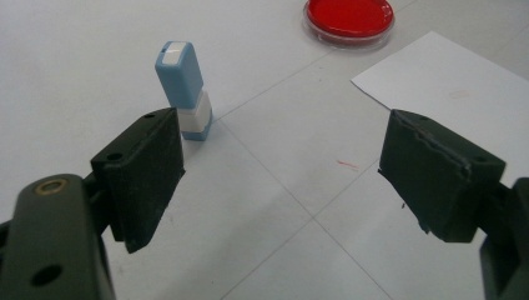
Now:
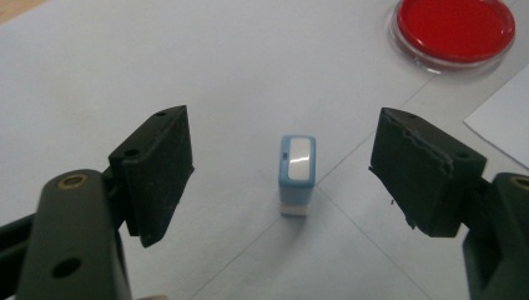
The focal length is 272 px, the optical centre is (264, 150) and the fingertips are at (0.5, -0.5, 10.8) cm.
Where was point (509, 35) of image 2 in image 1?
[390, 16]
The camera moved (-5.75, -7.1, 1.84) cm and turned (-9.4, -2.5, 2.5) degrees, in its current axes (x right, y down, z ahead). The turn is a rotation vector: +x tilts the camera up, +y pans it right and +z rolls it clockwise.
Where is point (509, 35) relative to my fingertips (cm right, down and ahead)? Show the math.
Same point in image 1: (390, 16)
Lens distortion: small
Without the rotation = (390, 16) rotated by (9.4, 2.5, -2.5) degrees = (411, -56)
Disparity in x = 411 - 509 = -98 px
Pixels from centre = 411 - 264 = 147 px
Depth = (focal length * move right - pixels from centre * move ahead) / disparity = (272 * (-5.75) - 147 * 1.84) / (-98) = (-1564 - 270.48) / (-98) = -1834.48 / (-98) = 18.7 cm
Right of the camera ≈ 17.0 cm
Down from the camera ≈ -7.9 cm
From the fingertips = (right, down, depth) - fingertips = (17.0, -7.9, 18.7) - (0.5, -0.5, 10.8) = (16.5, -7.4, 7.9) cm
Between the fingers? no
